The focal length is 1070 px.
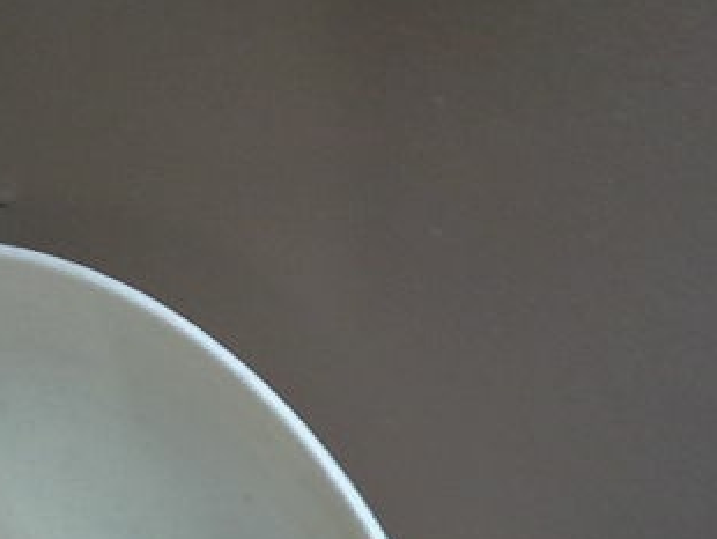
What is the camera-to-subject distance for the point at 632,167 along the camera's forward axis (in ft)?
0.597

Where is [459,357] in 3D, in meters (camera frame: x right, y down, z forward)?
(0.017, 0.015, 0.184)

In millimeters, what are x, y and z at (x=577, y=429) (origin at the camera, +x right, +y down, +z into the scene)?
(36, 27, 177)

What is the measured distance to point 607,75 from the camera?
0.610 feet

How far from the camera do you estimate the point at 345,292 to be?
7.57 inches

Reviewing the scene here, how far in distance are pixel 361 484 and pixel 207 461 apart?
0.027 metres

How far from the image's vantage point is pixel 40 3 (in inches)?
8.71

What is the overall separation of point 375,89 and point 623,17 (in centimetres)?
4.6

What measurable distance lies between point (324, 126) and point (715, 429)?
0.287ft

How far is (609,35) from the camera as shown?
0.187 metres

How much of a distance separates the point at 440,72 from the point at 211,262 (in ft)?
0.180

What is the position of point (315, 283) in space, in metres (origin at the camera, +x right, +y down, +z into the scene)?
(-0.008, 0.003, 0.194)

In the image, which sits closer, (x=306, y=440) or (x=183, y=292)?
(x=306, y=440)

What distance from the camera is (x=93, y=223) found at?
8.27 inches

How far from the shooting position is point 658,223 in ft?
0.587

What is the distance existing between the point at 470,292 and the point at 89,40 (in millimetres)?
94

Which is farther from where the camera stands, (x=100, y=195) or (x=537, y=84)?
(x=100, y=195)

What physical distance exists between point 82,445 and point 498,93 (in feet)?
0.313

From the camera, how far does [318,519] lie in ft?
0.562

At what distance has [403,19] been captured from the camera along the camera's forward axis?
19.8cm
